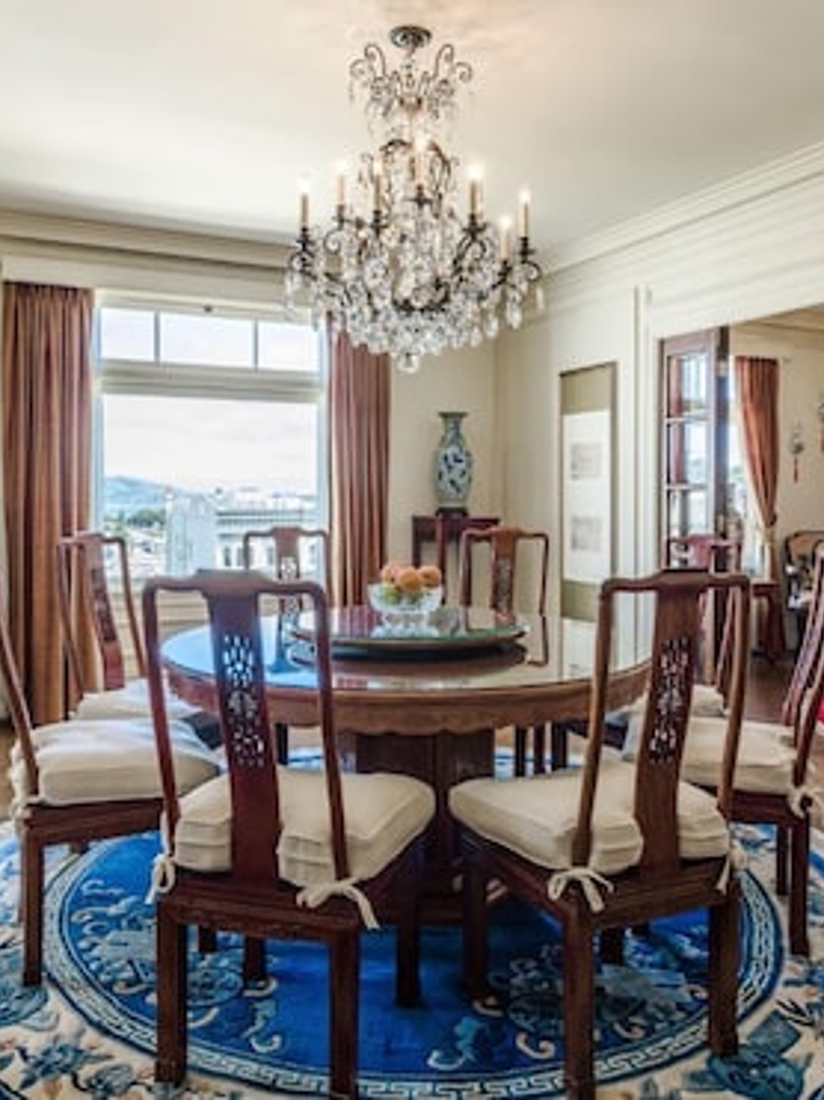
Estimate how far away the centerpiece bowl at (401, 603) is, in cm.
325.2
